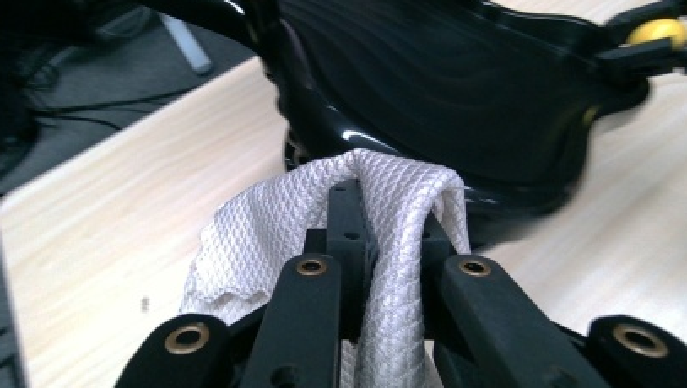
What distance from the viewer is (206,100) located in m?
0.450

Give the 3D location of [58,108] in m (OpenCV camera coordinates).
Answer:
(-1.079, -0.323, 1.359)

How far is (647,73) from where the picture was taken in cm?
24.5

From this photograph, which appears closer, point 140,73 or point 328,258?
point 328,258

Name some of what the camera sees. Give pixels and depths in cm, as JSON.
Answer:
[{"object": "white textured cloth", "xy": [378, 218], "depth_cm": 9.2}]

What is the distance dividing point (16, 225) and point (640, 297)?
0.606 metres

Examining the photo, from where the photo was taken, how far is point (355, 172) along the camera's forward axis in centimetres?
12.6

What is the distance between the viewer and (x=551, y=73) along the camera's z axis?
275 mm

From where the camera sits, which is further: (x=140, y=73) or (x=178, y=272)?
(x=140, y=73)

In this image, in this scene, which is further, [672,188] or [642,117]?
[642,117]

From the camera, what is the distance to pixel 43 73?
1.452 metres

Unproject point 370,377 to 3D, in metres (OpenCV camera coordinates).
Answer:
(0.005, 0.037, 0.073)

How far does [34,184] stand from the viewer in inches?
16.35

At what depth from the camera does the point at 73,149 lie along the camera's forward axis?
1260mm

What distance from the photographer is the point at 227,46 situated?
143.0 centimetres

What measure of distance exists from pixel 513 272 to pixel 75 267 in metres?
0.417

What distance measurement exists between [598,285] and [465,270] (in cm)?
30.5

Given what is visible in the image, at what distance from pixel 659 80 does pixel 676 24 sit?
0.201 m
